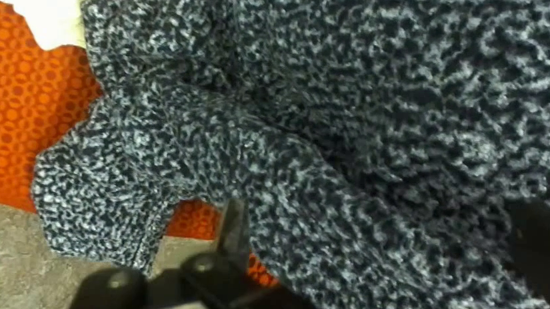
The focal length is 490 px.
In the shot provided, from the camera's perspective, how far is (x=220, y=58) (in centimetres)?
50.7

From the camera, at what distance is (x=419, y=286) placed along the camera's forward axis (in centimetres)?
25.7

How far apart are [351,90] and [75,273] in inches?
46.34

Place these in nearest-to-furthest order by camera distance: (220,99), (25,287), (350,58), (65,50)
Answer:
(350,58) → (220,99) → (65,50) → (25,287)

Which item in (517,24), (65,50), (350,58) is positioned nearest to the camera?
(517,24)

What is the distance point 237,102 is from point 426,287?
244 millimetres

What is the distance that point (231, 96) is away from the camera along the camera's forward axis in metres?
0.489

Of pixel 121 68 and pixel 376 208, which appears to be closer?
pixel 376 208

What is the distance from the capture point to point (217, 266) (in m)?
0.114

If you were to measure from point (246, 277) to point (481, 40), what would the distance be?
0.680 ft

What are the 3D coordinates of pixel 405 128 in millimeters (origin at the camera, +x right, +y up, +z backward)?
(76, 15, -284)

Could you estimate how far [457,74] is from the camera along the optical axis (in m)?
0.262

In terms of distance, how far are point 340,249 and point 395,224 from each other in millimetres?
42

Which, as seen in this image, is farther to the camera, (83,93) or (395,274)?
(83,93)

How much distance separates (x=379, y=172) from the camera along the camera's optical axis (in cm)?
31.1

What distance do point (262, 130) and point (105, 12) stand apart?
0.275 m

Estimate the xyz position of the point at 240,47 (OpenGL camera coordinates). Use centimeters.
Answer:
(-3.1, 9.7, -44.1)

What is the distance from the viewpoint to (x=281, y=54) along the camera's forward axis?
1.270ft

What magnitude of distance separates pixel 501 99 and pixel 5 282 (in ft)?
4.474

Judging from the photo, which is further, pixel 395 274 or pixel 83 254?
pixel 83 254

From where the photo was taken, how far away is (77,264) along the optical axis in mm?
1289

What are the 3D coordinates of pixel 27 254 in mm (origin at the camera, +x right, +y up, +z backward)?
(-636, -256, -1267)

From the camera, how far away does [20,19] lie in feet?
1.890
